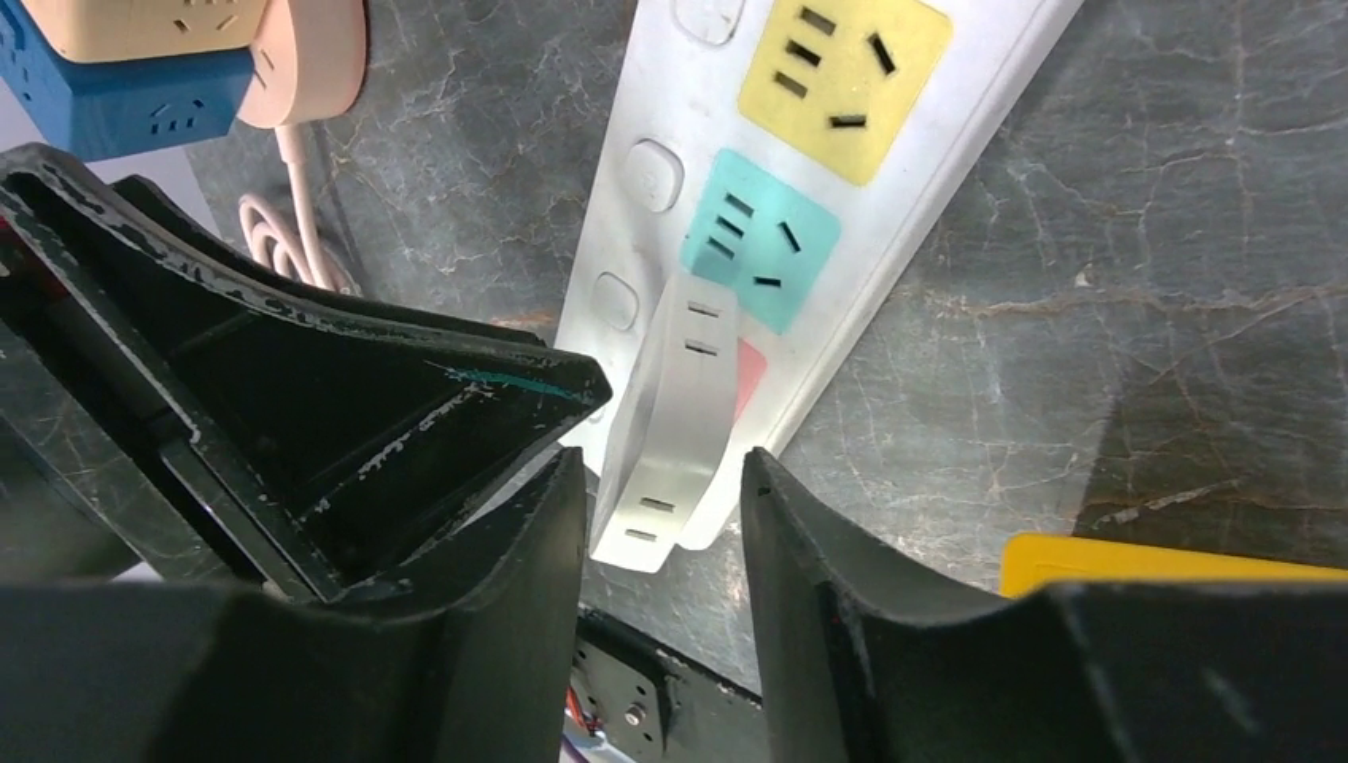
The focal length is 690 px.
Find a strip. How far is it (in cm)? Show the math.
Position in the image: (700, 191)
Edges: (607, 126), (878, 307)
Size in the image = √((878 - 607)² + (307 - 126)²) = 326 px
Real size ≈ 7.9 cm
Depth = focal length · real size / size in the image = 690 · 7.9 / 326 = 16.7 cm
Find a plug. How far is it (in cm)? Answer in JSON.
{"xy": [681, 417], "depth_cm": 13.5}
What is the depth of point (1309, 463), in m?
0.141
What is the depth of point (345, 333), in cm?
14.7
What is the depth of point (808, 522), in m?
0.100
